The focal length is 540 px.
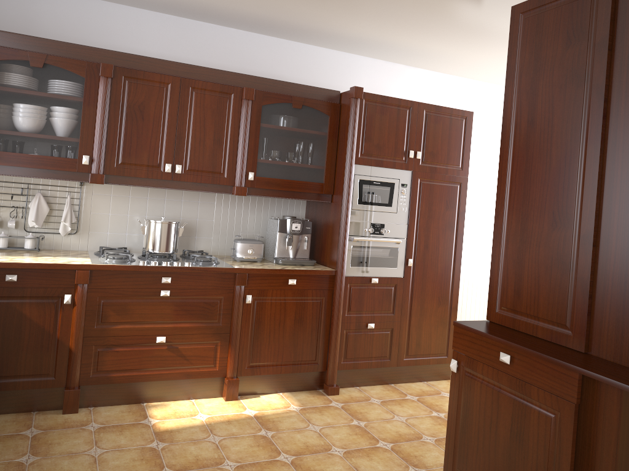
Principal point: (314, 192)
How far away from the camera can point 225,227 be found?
390 cm

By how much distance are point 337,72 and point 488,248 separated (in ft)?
6.93

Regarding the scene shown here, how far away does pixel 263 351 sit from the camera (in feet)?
11.3

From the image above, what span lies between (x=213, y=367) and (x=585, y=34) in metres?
2.65

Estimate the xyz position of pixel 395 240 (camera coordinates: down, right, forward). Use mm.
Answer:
(341, 565, 3800)

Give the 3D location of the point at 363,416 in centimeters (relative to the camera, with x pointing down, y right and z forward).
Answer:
(134, 29, 324)

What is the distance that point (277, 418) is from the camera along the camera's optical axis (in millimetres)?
3103

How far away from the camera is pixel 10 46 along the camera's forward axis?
2.93 metres

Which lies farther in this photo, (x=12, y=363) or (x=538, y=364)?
(x=12, y=363)

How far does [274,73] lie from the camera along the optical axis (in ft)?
13.2

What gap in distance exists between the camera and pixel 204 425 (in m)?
2.93

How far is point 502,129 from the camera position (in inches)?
94.7

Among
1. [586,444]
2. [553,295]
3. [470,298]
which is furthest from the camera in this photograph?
[470,298]

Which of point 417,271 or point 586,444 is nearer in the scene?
point 586,444

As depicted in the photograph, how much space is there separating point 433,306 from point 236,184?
5.62ft

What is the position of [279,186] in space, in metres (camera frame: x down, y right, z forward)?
(-0.04, -0.23, 3.58)

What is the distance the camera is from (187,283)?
127 inches

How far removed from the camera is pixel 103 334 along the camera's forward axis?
3.04 meters

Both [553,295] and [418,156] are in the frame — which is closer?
[553,295]

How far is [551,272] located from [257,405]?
198cm

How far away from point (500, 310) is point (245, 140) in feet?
6.11

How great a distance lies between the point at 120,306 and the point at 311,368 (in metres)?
1.30

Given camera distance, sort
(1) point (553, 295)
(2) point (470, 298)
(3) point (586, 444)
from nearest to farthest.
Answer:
1. (3) point (586, 444)
2. (1) point (553, 295)
3. (2) point (470, 298)
